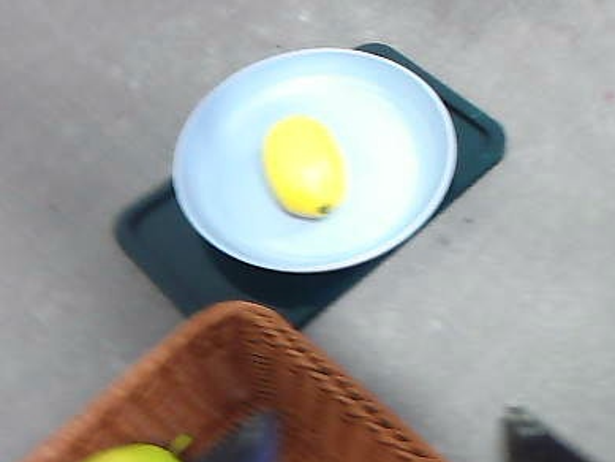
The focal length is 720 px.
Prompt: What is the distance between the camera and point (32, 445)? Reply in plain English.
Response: Looks like 47 cm.

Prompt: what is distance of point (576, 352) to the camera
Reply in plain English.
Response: That's 44 cm.

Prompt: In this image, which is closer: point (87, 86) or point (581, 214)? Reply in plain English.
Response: Point (581, 214), it seems.

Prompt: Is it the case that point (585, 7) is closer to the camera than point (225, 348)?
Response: no

